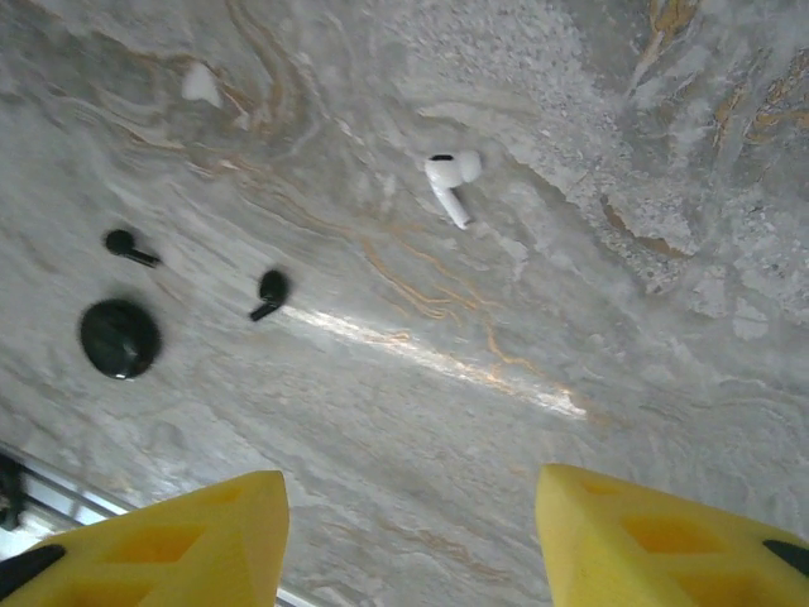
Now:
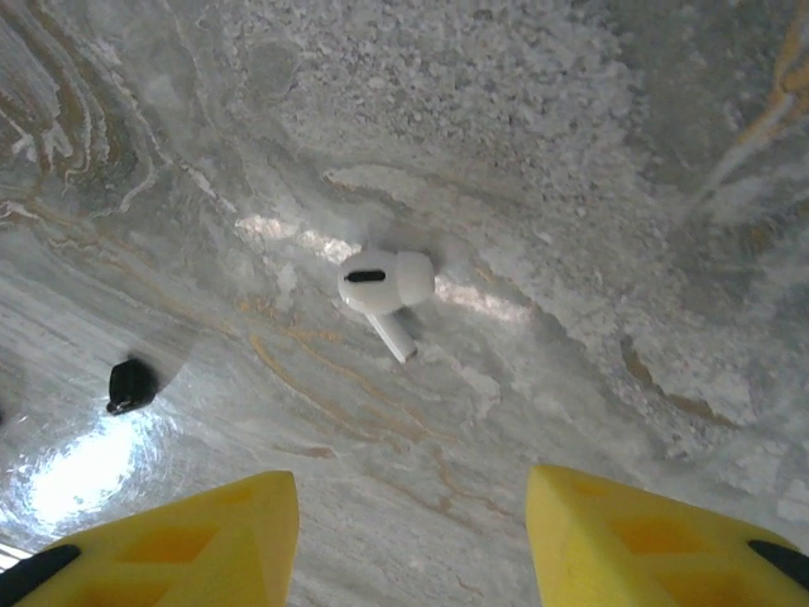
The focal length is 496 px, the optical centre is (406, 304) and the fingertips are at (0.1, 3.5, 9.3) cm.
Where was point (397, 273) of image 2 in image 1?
[459, 159]
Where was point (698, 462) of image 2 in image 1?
[669, 294]
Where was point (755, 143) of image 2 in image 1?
[650, 59]
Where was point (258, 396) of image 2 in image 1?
[360, 289]
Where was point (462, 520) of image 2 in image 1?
[507, 389]
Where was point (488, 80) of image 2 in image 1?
[507, 45]
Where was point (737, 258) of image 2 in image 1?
[657, 129]
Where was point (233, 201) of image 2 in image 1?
[362, 137]
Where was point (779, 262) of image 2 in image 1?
[681, 128]
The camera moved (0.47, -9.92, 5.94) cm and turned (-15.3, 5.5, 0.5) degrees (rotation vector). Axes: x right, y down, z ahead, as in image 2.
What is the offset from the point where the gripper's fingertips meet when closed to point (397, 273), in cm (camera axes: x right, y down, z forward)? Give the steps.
In image 1: (459, 159)
Lens distortion: small
With the camera's turn undone = (459, 159) rotated by (15.3, -5.5, -0.5) degrees = (412, 0)
Disparity in y = 0 - 273 = -273 px
Pixels from centre = 0 - 304 = -304 px
Depth = (focal length × move down - pixels from centre × move ahead) / disparity = (496 × (-9.92) - (-304) × 5.94) / (-273) = (-4920.32 - (-1805.76)) / (-273) = -3114.56 / (-273) = 11.4 cm
Right of the camera = (x - centre x) × depth / focal length = (397 - 406) × 11.4 / 496 = -0.2 cm
Down from the camera = (y - centre y) × depth / focal length = (273 - 304) × 11.4 / 496 = -0.7 cm
From the fingertips = (right, down, depth) - fingertips = (-0.2, -0.7, 11.4) - (0.1, 3.5, 9.3) = (-0.3, -4.2, 2.1) cm
Would closing now pinch that exact spot? no
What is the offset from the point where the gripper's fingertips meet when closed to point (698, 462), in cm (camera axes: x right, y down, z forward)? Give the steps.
In image 1: (669, 294)
Lens distortion: small
With the camera's turn undone = (669, 294) rotated by (15.3, -5.5, -0.5) degrees = (619, 159)
Disparity in y = 159 - 462 = -303 px
Pixels from centre = 159 - 304 = -145 px
Depth = (focal length × move down - pixels from centre × move ahead) / disparity = (496 × (-9.92) - (-145) × 5.94) / (-303) = (-4920.32 - (-861.3)) / (-303) = -4059.02 / (-303) = 13.4 cm
Right of the camera = (x - centre x) × depth / focal length = (698 - 406) × 13.4 / 496 = 7.9 cm
Down from the camera = (y - centre y) × depth / focal length = (462 - 304) × 13.4 / 496 = 4.3 cm
From the fingertips = (right, down, depth) - fingertips = (7.9, 4.3, 13.4) - (0.1, 3.5, 9.3) = (7.8, 0.8, 4.1) cm
Would closing now pinch that exact spot? no
